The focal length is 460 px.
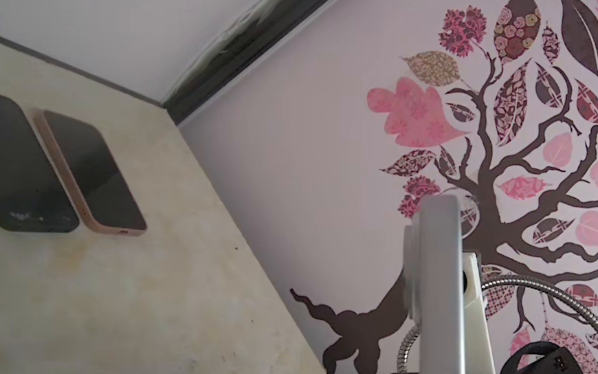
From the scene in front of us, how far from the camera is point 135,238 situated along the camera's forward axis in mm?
603

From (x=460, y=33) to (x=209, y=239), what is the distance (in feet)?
1.68

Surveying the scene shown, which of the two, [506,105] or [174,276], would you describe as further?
[506,105]

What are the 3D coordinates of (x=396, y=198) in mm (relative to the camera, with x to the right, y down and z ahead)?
(171, 17, 787)

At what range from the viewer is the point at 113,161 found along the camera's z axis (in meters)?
0.65

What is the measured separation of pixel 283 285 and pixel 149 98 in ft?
1.23

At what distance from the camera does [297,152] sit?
0.87 meters

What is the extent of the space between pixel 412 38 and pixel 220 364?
1.884 feet

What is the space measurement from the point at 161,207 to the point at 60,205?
0.522 feet

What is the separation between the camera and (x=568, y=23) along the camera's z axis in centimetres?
70.0

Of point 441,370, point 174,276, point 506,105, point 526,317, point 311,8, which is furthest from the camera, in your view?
point 311,8

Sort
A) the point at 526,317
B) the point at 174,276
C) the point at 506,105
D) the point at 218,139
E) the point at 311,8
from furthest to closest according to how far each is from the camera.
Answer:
1. the point at 218,139
2. the point at 311,8
3. the point at 506,105
4. the point at 526,317
5. the point at 174,276

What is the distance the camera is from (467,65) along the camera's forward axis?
764 mm

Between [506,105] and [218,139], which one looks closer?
[506,105]

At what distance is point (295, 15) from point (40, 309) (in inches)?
23.94

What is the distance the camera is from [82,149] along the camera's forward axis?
2.024 ft

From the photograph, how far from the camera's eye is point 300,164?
2.841ft

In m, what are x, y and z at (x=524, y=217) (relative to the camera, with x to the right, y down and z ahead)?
(0.367, 0.044, 0.694)

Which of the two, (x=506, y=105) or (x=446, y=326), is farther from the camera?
(x=506, y=105)

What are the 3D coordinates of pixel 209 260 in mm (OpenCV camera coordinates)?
(-112, 97, 689)

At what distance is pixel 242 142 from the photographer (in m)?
0.91

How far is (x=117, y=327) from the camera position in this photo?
49.4 centimetres

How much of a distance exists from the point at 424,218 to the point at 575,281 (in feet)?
2.33
